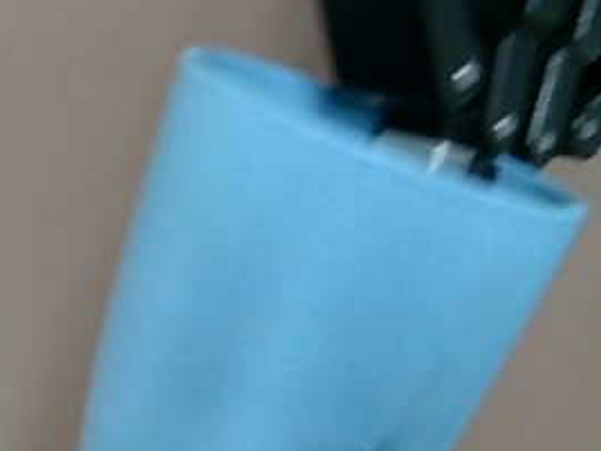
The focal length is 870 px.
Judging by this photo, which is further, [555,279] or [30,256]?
[555,279]

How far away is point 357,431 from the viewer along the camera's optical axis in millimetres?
163

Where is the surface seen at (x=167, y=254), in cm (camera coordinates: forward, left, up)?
(16.1, 2.5, -0.5)

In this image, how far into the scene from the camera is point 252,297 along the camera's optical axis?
6.05 inches

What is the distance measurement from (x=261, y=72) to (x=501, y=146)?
5.0 centimetres

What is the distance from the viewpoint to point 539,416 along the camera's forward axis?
64.4 cm

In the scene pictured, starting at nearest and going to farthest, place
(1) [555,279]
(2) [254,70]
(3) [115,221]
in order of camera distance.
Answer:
(2) [254,70] < (3) [115,221] < (1) [555,279]

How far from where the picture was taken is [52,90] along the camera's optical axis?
55.7 centimetres

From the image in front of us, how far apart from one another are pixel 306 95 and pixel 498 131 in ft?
0.127

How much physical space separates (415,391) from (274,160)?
4.9 centimetres

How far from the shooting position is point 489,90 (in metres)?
0.175

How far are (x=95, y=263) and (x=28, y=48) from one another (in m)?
0.152

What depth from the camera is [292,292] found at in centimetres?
15.1

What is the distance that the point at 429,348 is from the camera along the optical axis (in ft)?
0.513

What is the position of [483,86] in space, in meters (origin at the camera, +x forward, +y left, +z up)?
(0.175, -0.035, 0.027)

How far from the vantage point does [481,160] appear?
177 millimetres

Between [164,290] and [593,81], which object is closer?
[164,290]

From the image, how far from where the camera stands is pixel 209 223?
15.4 cm

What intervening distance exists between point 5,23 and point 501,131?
0.460 meters

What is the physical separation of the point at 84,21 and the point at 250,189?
0.470m

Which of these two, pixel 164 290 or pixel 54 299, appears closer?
pixel 164 290

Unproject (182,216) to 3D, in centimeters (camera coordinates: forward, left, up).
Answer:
(15.7, 2.2, 0.2)

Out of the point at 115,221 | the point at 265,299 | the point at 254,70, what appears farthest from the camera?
the point at 115,221
